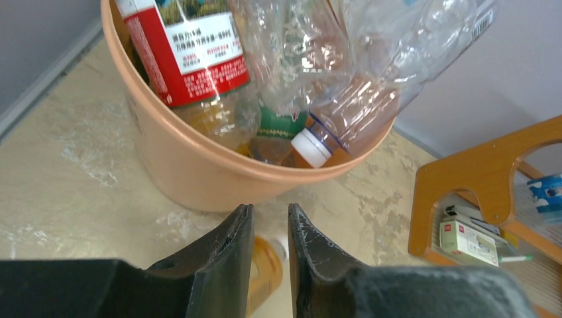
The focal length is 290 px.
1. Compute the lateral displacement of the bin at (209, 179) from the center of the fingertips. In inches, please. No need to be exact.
Left by 2 in
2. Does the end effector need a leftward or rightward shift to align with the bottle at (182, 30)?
Left
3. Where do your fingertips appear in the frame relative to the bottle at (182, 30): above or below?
Below
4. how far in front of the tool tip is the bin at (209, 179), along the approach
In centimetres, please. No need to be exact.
5 cm
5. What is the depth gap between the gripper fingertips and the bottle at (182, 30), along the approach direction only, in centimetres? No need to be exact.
7 cm
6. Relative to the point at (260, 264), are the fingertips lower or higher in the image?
Higher
